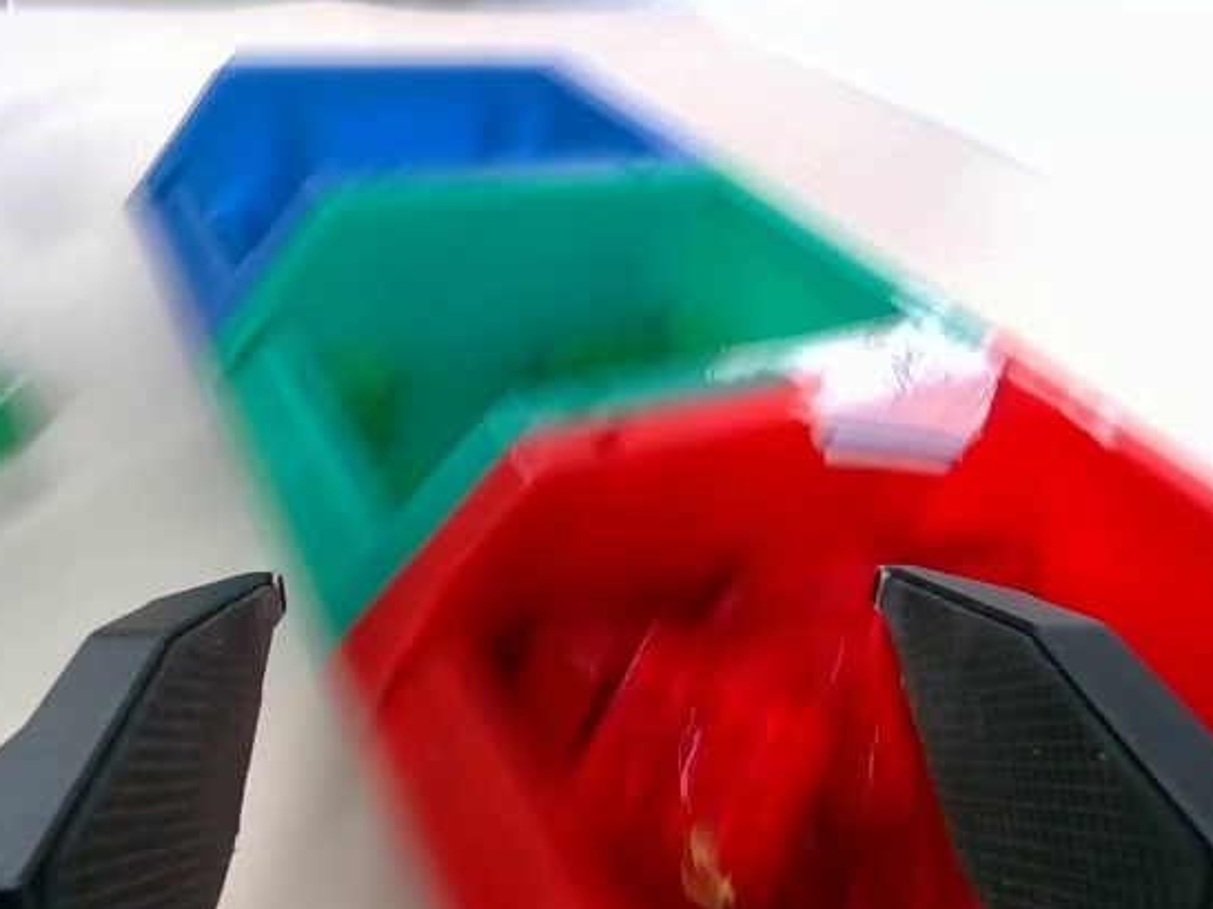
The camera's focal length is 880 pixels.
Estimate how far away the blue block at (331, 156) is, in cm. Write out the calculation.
Actual span ≈ 17.7 cm
Edges: (145, 226), (563, 71)
Apparent span = √((563 − 145)² + (226 − 71)²) = 446 px
Distance from the camera = focal length × actual span / apparent span = 880 × 17.7 / 446 = 34.9 cm
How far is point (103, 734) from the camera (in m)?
0.062
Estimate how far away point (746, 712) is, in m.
0.145
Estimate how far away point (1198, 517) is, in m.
0.187
